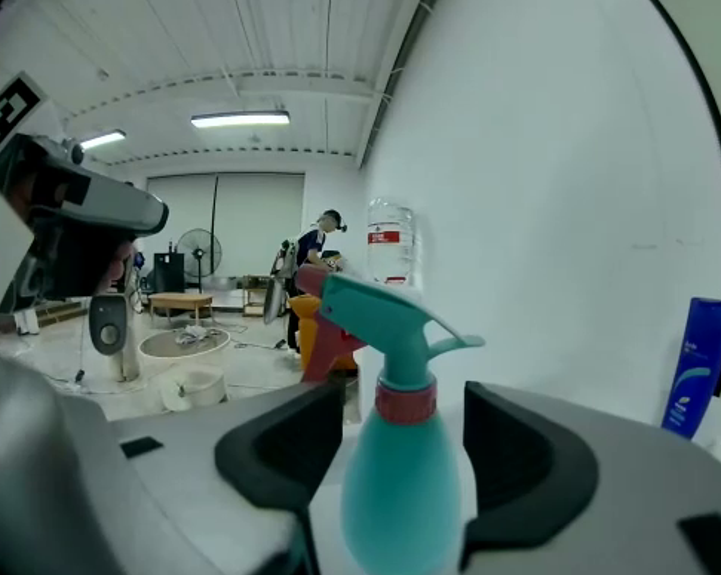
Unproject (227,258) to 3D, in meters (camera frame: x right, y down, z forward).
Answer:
(-2.445, -0.495, 3.942)

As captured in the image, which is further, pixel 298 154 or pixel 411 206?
pixel 298 154

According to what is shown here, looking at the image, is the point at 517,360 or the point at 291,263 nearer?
the point at 517,360

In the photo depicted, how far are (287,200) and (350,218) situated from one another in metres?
1.220

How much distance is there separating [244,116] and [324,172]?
6.485 ft

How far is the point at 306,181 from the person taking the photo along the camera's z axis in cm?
385.2

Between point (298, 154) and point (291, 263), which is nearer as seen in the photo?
point (291, 263)

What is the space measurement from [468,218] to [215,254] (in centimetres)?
432.4

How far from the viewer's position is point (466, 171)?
2.118ft

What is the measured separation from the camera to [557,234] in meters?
0.329

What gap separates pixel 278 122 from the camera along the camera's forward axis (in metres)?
2.164

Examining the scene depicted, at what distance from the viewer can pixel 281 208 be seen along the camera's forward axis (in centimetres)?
393.9

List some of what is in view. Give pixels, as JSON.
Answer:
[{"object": "teal spray bottle", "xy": [398, 479]}, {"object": "blue bottle", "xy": [699, 360]}]

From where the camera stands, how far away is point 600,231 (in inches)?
9.26

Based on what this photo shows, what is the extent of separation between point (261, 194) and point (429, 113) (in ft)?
12.256

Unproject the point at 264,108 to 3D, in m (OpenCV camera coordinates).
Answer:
(-1.342, -2.247, 2.380)

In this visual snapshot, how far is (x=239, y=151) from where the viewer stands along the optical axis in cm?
362.4

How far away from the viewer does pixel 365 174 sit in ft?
11.861
